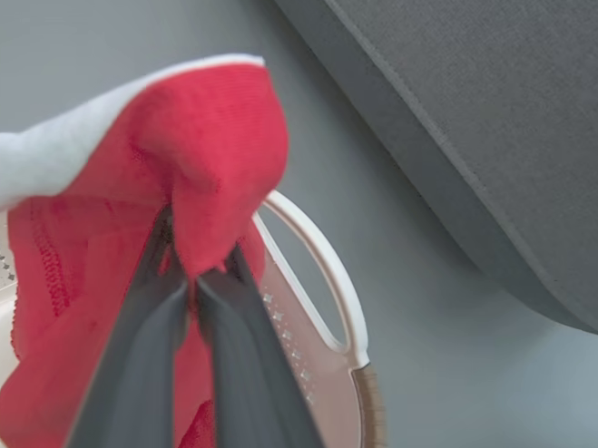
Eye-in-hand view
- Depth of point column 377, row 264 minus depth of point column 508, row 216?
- The gap is 0.095 m.
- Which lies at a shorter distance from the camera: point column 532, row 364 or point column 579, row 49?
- It's point column 579, row 49.
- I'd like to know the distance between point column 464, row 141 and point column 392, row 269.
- Approximately 0.154 m.
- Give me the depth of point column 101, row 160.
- Close to 0.083 m.
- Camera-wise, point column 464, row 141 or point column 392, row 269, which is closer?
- Point column 464, row 141 sits closer.
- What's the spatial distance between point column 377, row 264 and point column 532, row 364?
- Straight line: 0.182 m.
